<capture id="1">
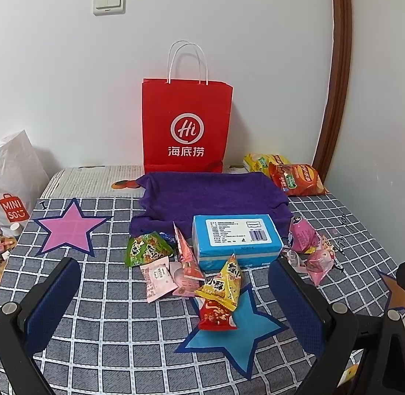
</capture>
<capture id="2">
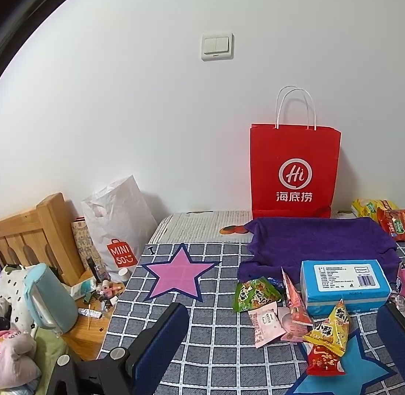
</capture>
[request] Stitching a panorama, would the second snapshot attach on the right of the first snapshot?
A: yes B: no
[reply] B
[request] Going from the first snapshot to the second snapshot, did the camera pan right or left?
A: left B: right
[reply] A
